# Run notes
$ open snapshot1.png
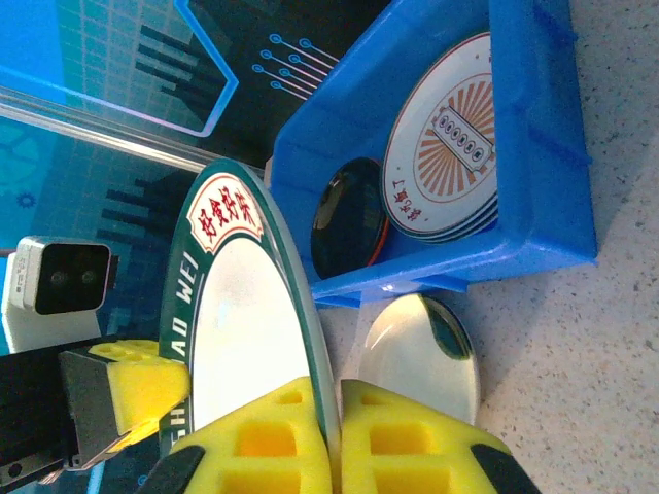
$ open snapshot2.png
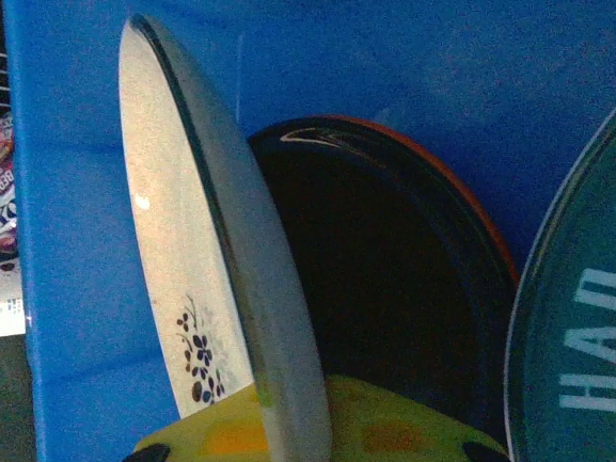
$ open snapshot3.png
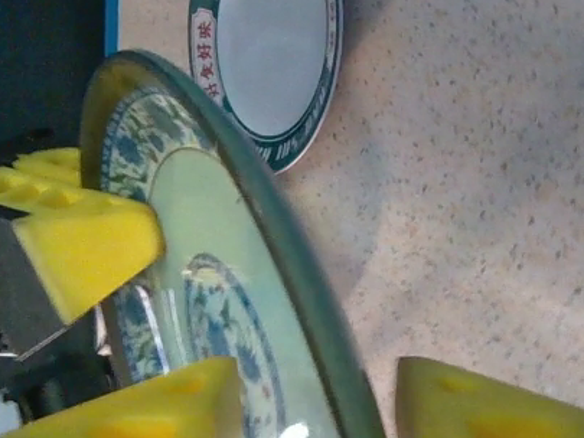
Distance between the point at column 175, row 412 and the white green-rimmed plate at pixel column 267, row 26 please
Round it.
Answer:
32 centimetres
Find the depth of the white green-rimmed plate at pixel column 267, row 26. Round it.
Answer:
36 centimetres
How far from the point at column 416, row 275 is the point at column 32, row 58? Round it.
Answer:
54 centimetres
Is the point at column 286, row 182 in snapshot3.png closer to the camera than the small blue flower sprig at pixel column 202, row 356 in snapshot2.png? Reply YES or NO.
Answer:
NO
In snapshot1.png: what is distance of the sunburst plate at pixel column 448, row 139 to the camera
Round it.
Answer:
36 centimetres
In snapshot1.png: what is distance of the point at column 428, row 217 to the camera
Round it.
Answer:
35 centimetres
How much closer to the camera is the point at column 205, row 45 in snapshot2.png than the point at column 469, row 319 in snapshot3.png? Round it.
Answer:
8 centimetres
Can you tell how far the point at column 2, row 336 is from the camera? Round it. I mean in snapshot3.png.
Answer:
20 centimetres
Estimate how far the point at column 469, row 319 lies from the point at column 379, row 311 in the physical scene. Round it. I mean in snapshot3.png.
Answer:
6 centimetres
